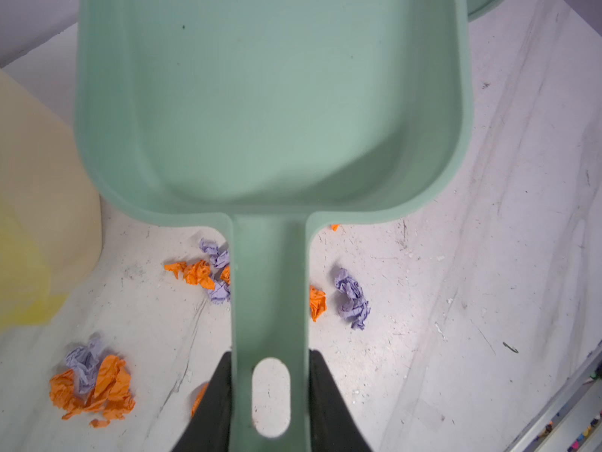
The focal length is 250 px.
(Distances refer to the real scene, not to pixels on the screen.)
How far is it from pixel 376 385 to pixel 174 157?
0.988ft

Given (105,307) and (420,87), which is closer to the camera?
(420,87)

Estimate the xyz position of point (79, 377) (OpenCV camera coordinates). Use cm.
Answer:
(-22.7, 14.5, 23.8)

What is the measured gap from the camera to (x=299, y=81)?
11.9 centimetres

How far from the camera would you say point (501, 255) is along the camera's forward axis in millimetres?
339

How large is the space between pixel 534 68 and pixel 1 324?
0.63m

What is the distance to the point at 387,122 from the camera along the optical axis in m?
0.12

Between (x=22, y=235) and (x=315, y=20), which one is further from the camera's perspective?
(x=22, y=235)

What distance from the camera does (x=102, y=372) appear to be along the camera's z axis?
0.24 metres

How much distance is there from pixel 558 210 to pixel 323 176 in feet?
1.30

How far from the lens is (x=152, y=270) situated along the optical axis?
278 millimetres

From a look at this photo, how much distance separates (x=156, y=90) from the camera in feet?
0.36

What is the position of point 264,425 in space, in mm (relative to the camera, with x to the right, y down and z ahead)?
(-9, 45, 62)

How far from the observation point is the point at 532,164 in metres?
0.37

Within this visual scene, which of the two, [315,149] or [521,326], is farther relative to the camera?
[521,326]

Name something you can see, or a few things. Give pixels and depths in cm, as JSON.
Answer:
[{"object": "mint-green dustpan", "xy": [270, 109], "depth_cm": 11.9}]

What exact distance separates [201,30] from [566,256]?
45.5cm

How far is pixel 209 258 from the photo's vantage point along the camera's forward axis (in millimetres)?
289
